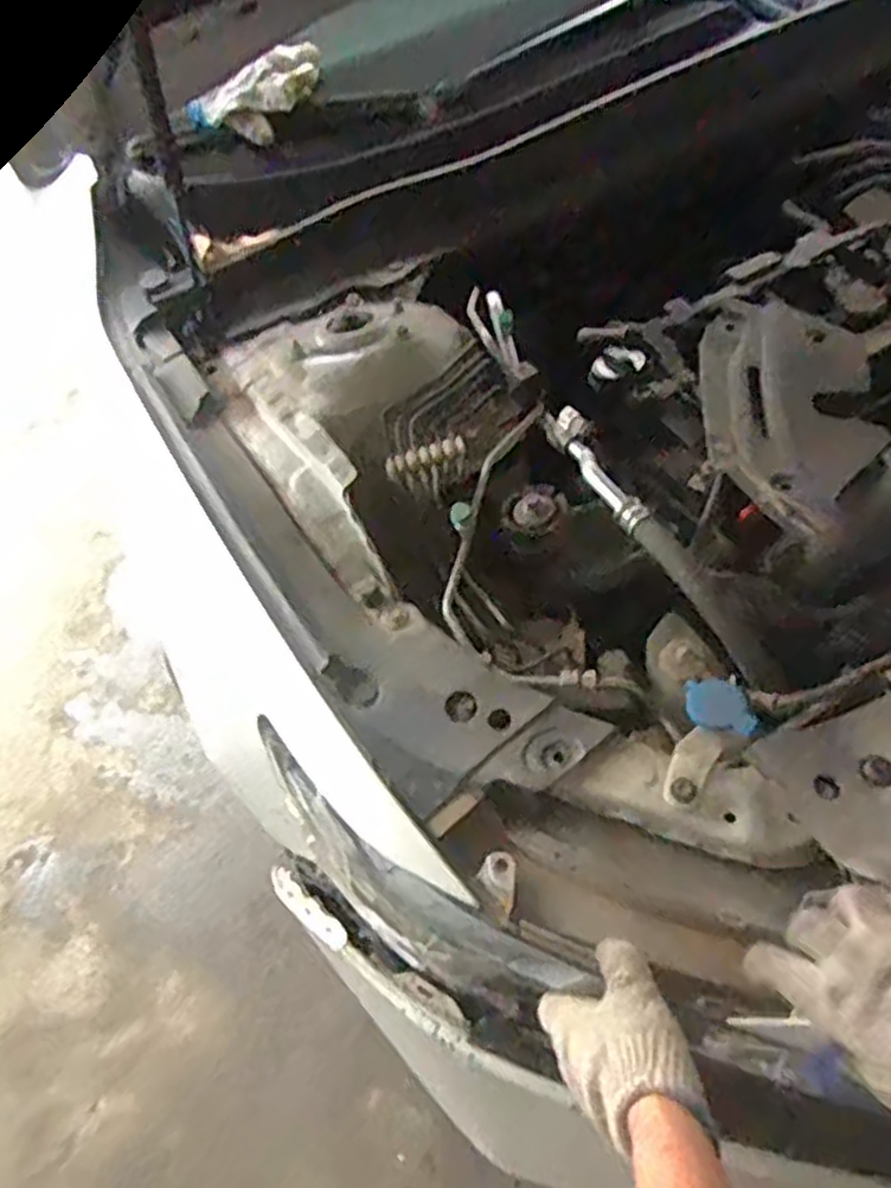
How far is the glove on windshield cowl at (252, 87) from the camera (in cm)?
104.9
